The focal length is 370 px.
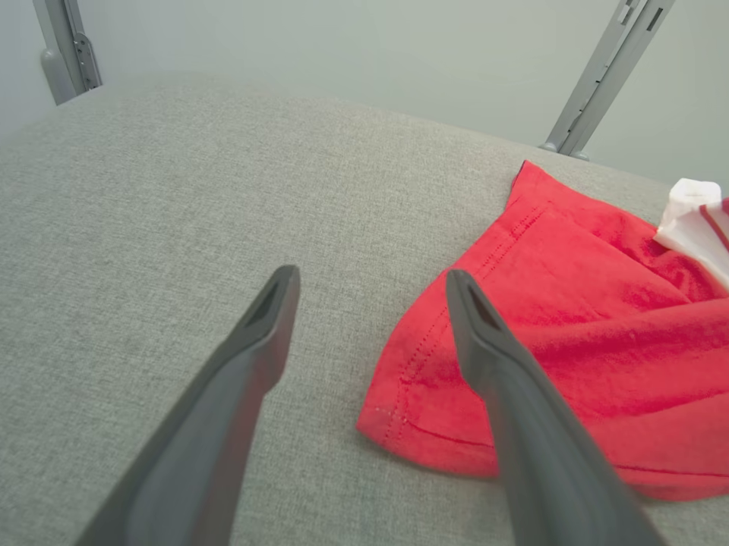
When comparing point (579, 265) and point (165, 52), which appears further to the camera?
point (165, 52)

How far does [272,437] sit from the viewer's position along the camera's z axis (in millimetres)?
147

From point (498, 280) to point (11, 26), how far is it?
80.0cm

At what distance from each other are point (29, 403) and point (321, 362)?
116mm

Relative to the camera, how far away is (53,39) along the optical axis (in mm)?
604

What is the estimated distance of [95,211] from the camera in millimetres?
208

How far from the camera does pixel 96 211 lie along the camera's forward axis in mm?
208

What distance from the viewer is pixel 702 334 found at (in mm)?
187

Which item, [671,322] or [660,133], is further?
[660,133]

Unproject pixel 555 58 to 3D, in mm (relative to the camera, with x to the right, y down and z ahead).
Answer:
(337, -381, 634)

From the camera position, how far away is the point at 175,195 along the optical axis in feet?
0.745

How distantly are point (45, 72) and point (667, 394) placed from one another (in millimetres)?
915

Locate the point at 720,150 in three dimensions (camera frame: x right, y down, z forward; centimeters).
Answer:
(68.9, -23.7, 68.5)

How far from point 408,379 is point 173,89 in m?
0.348

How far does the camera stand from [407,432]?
147 millimetres

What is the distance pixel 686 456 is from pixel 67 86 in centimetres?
93.3

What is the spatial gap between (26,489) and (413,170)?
0.915 ft

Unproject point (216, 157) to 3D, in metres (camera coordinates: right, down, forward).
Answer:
(-0.107, -0.083, 0.261)

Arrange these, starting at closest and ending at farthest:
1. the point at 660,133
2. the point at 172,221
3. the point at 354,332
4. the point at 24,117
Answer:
the point at 354,332, the point at 172,221, the point at 24,117, the point at 660,133

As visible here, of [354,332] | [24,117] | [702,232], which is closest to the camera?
[354,332]

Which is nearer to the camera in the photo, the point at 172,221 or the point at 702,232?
the point at 172,221

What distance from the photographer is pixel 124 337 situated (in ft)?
0.530

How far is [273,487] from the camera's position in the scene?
0.449 ft
